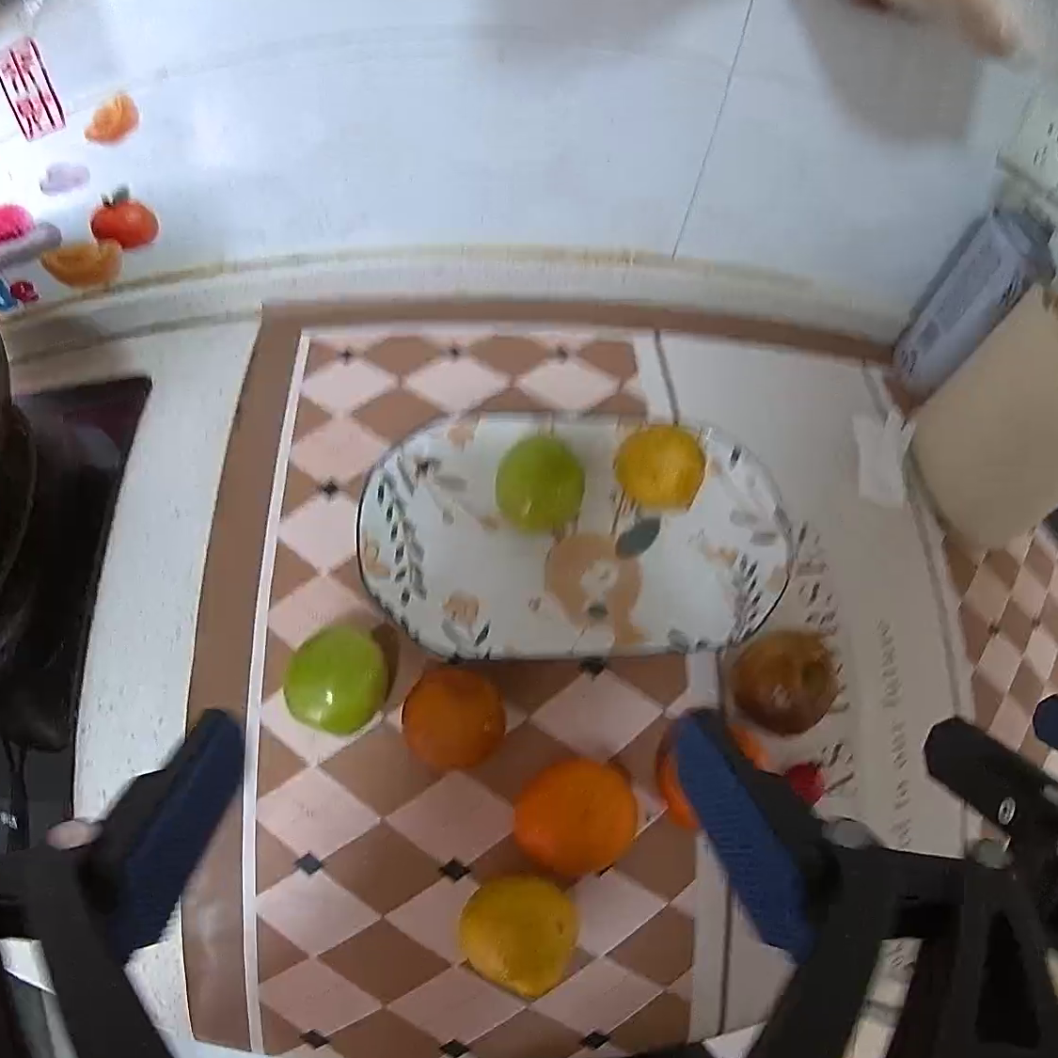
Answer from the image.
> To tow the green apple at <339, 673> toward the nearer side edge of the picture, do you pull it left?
yes
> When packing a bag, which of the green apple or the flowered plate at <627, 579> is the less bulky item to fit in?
the green apple
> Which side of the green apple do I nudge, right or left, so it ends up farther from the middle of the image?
right
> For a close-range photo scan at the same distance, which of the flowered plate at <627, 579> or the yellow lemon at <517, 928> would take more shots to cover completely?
the flowered plate
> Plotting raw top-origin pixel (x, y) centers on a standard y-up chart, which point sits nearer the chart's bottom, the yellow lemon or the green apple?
the green apple
